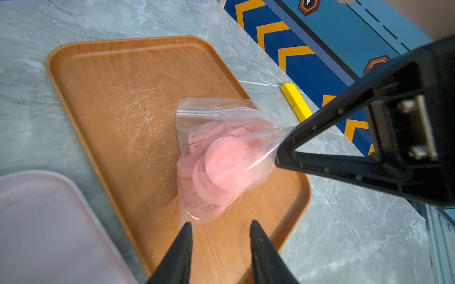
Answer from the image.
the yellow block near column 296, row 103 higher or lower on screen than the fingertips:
Higher.
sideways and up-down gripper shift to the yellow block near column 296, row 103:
14.5 centimetres right, 0.6 centimetres up.
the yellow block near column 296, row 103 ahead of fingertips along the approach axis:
24.8 centimetres.
